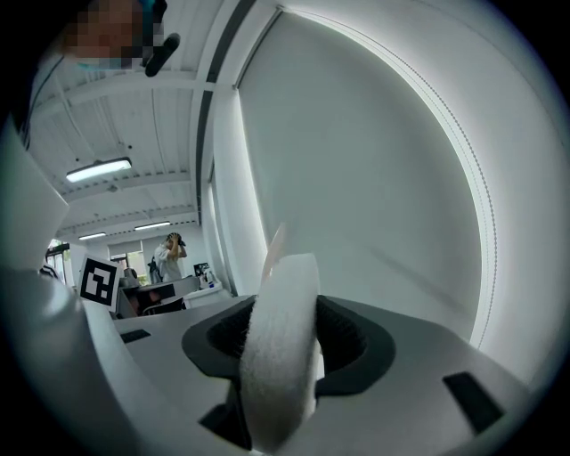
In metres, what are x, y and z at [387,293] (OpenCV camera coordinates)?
(0.253, 0.160, 0.268)

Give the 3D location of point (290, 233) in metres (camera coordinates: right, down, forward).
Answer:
(0.022, 0.021, 0.560)

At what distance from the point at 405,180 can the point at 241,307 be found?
0.340 m

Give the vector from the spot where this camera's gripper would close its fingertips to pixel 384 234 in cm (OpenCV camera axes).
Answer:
(23.3, -3.9, 16.2)

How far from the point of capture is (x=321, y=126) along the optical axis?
35.0cm

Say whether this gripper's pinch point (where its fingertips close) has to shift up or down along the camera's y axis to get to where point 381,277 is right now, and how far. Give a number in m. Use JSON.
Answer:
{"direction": "down", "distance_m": 0.067}

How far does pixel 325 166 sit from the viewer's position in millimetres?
372

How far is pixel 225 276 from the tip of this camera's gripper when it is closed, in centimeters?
279.4

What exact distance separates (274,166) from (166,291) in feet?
1.937

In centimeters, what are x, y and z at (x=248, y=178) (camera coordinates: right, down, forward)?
(-23.0, -31.7, 80.8)

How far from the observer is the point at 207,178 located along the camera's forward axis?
2.388 metres

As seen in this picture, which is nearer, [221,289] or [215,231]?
[221,289]

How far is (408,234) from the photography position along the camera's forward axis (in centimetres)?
22.5

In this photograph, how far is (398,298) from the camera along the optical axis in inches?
9.67

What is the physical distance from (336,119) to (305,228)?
0.362 metres

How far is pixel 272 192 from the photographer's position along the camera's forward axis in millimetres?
633

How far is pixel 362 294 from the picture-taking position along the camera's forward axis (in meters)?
0.328

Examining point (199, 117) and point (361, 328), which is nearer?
point (361, 328)

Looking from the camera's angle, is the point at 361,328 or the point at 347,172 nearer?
the point at 361,328

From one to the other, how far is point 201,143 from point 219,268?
89.19 inches

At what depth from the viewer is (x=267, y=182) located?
66.0 cm

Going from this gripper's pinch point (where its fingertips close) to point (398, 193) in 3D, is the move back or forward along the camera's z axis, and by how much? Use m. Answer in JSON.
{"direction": "forward", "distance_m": 0.124}

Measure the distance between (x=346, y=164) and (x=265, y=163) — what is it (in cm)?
45.2

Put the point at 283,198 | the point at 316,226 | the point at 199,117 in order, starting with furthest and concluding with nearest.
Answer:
1. the point at 199,117
2. the point at 283,198
3. the point at 316,226

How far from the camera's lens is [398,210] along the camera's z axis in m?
0.236

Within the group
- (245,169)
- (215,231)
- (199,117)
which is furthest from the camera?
(215,231)

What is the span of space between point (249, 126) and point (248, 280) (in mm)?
964
